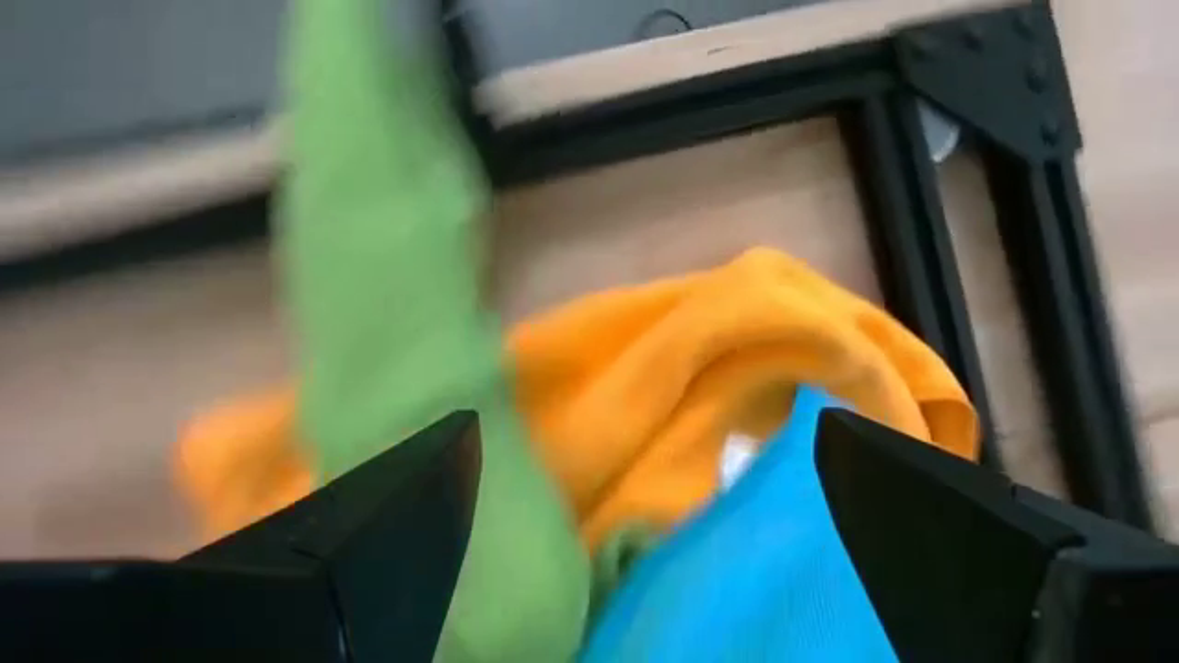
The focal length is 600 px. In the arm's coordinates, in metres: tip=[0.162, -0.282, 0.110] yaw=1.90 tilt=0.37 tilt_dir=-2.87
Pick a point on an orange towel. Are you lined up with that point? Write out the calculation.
Orange towel: at (660, 367)
Where the gripper would land: (623, 389)
Error right in the image ≈ 0.013 m
Error up in the image ≈ 0.008 m
Image right, in the arm's axes = (cos(yaw), sin(yaw)) = (cos(1.90), sin(1.90)) = (-0.323, 0.946)
Image up, in the arm's axes = (-sin(yaw), cos(yaw)) = (-0.946, -0.323)
Move = error right × image right + error up × image up = 0.013 × (-0.323, 0.946) + 0.008 × (-0.946, -0.323) = (-0.012, 0.010) m
New position = tip + move = (0.162, -0.282) + (-0.012, 0.010) = (0.150, -0.272) m
Length of the move = √((-0.012)² + 0.010²) = 0.016 m
Lined up (within 0.02 m)? 0.016 < 0.02, so yes
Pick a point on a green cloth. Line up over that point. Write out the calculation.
Green cloth: at (398, 343)
Where the gripper would land: (623, 389)
Error right in the image ≈ -0.069 m
Error up in the image ≈ 0.016 m
Image right, in the arm's axes = (cos(yaw), sin(yaw)) = (cos(1.90), sin(1.90)) = (-0.323, 0.946)
Image up, in the arm's axes = (-sin(yaw), cos(yaw)) = (-0.946, -0.323)
Move = error right × image right + error up × image up = -0.069 × (-0.323, 0.946) + 0.016 × (-0.946, -0.323) = (0.007, -0.070) m
New position = tip + move = (0.162, -0.282) + (0.007, -0.070) = (0.169, -0.352) m
Length of the move = √(0.007² + (-0.070)²) = 0.070 m
Lined up before moving (within 0.02 m)? 0.070 ≥ 0.02, so no
